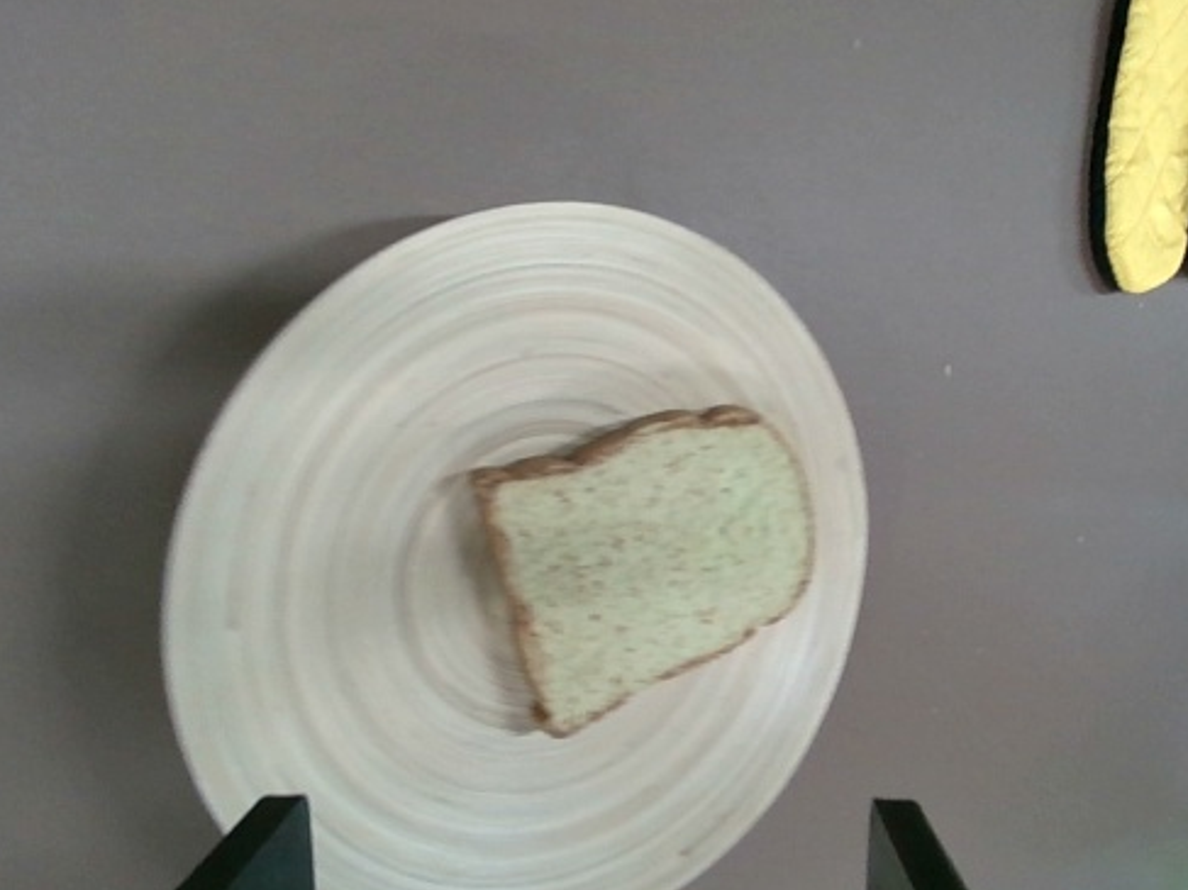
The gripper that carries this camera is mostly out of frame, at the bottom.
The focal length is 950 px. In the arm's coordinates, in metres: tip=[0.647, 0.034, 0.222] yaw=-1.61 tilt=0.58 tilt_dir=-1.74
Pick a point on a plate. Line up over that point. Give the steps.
Plate: pixel (350, 637)
Spot straight below the gripper: (305, 602)
Gap right in the picture ≈ 0.017 m
Gap up in the picture ≈ -0.017 m
Picture right, in the arm's axes = (cos(yaw), sin(yaw)) = (cos(-1.61), sin(-1.61)) = (-0.039, -0.999)
Picture up, in the arm's axes = (-sin(yaw), cos(yaw)) = (0.999, -0.039)
Move = gap right × picture right + gap up × picture up = 0.017 × (-0.039, -0.999) + (-0.017) × (0.999, -0.039) = (-0.018, -0.016) m
Goal = tip + move = (0.647, 0.034) + (-0.018, -0.016) = (0.629, 0.018) m
Length of the move = √((-0.018)² + (-0.016)²) = 0.024 m
Lined up before the move (within 0.02 m)? 0.024 ≥ 0.02, so no
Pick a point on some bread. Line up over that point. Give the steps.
Bread: pixel (650, 559)
Spot straight below the gripper: (305, 602)
Gap right in the picture ≈ 0.138 m
Gap up in the picture ≈ -0.002 m
Picture right, in the arm's axes = (cos(yaw), sin(yaw)) = (cos(-1.61), sin(-1.61)) = (-0.039, -0.999)
Picture up, in the arm's axes = (-sin(yaw), cos(yaw)) = (0.999, -0.039)
Move = gap right × picture right + gap up × picture up = 0.138 × (-0.039, -0.999) + (-0.002) × (0.999, -0.039) = (-0.007, -0.138) m
Goal = tip + move = (0.647, 0.034) + (-0.007, -0.138) = (0.640, -0.104) m
Length of the move = √((-0.007)² + (-0.138)²) = 0.138 m
Lined up before the move (within 0.02 m)? 0.138 ≥ 0.02, so no
